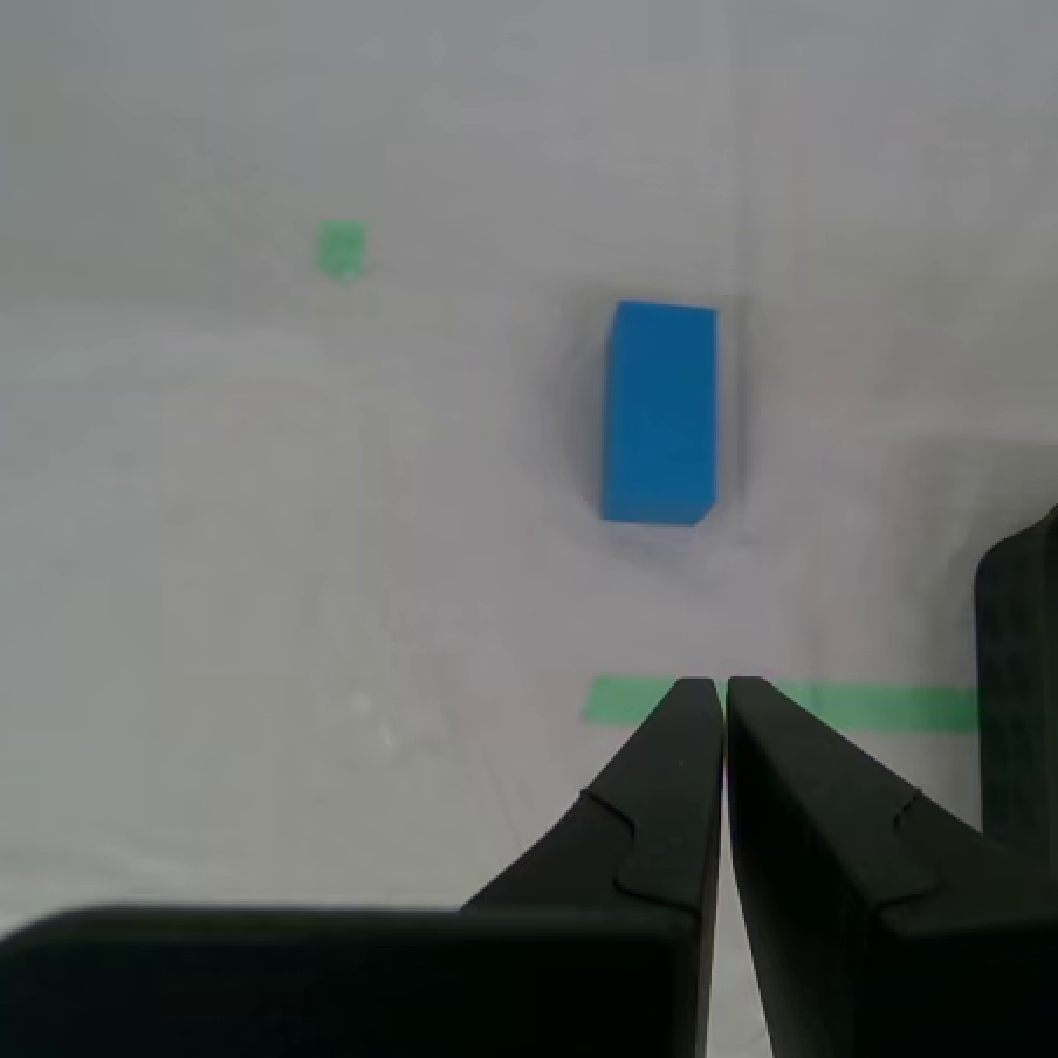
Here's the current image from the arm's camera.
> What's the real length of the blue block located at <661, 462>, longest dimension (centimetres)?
End to end, the blue block located at <661, 462> spans about 8.4 centimetres.
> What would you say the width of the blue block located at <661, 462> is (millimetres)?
The breadth of the blue block located at <661, 462> is about 43 millimetres.
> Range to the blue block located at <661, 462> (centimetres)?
The blue block located at <661, 462> lies at roughly 34.4 centimetres from the camera.
